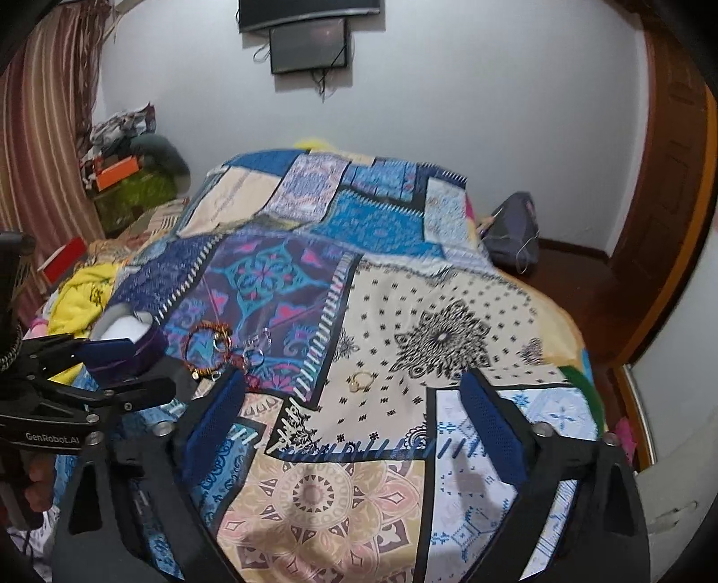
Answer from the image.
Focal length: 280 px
Is the distance from the camera to the point at 271,136 smaller than the distance from the camera to the point at 243,494?
=> Nope.
The point at 243,494 and the point at 271,136: distance? Answer in cm. Just the number.
=> 160.7
Is the point at 431,185 further away from the camera than the point at 254,76?
=> Nope.
What is the depth value of the point at 399,183? Answer in cm. Just the number.
=> 68.4
What distance is the point at 525,116 from the camera at? Answer in cm. Just the number.
=> 101.3
What's the distance to the point at 418,449 from the camera position? Answer in cm. Just the number.
=> 14.9
From the point at 431,185, how far is the point at 399,183? Answer in cm. Just the number.
=> 9.0
